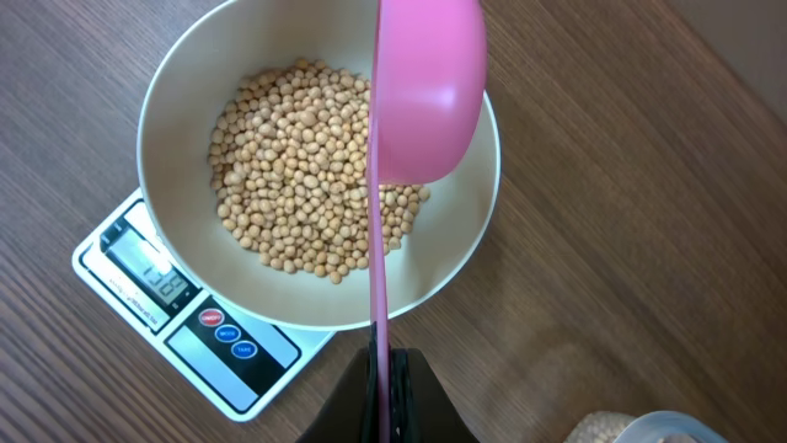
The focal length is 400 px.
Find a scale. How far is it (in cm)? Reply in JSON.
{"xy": [239, 356], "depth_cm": 24.7}
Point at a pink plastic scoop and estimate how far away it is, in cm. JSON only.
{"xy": [431, 44], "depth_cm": 10.2}
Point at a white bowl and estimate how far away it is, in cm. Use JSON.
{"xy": [252, 35], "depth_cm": 20.6}
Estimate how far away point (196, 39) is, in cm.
18.5
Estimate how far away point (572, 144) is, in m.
0.321
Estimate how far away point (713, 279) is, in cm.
32.8
